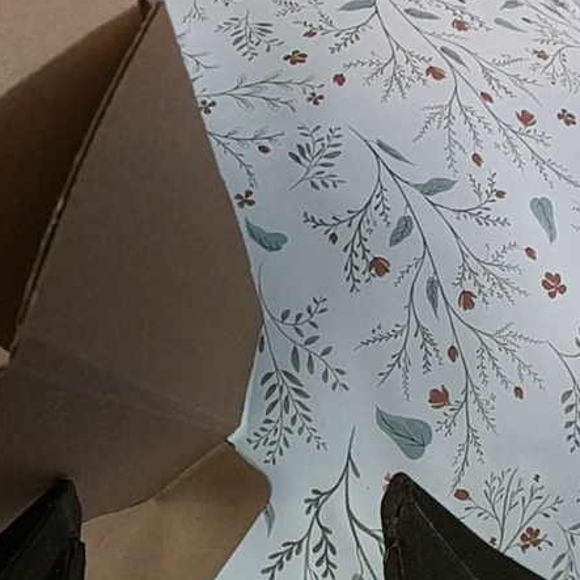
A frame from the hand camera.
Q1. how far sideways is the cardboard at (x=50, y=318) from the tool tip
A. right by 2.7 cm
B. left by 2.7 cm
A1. B

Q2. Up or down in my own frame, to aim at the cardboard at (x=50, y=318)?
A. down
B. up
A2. B

